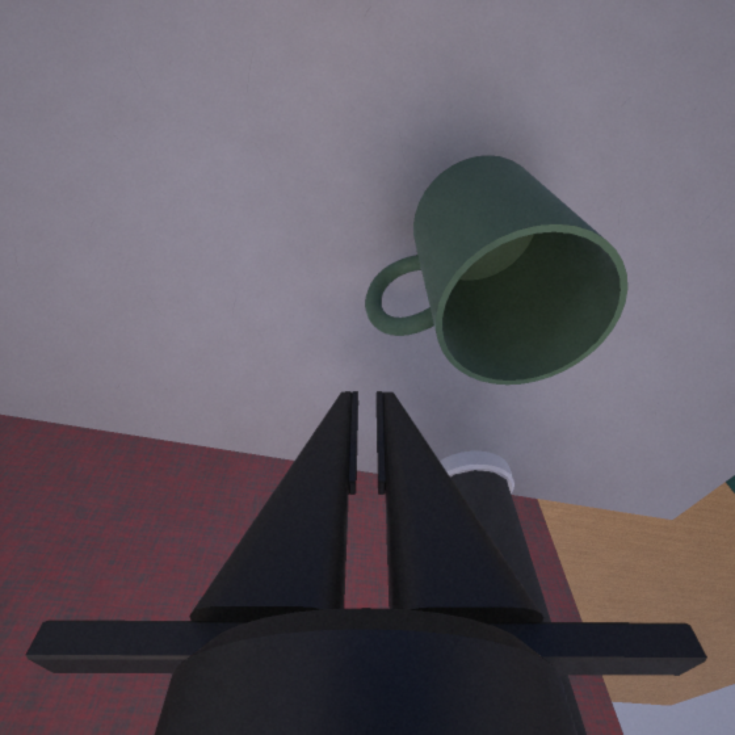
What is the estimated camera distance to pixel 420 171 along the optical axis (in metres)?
0.253

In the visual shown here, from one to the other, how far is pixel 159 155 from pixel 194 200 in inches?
1.17

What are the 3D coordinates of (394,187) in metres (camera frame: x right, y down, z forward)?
(0.017, -0.114, 0.259)

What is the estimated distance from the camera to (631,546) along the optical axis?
2.176m

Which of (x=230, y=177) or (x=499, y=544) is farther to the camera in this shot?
(x=499, y=544)

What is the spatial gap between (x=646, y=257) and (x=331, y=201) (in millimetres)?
224

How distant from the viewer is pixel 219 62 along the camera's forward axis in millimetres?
218

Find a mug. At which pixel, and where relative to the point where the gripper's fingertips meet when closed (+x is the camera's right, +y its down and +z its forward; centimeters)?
(512, 288), offset (9.6, -6.2, 14.6)

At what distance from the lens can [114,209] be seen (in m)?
0.267

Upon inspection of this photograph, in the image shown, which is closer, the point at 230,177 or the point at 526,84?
the point at 526,84

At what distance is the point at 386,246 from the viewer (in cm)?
28.4

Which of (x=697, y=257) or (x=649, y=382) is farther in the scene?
(x=649, y=382)

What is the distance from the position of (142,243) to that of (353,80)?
0.174 metres

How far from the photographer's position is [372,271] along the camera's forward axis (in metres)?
0.296

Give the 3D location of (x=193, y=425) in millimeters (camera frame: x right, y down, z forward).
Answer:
(-170, 57, 399)

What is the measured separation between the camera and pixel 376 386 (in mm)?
367

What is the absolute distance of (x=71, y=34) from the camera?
0.211 meters

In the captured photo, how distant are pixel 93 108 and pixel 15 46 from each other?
1.58 inches
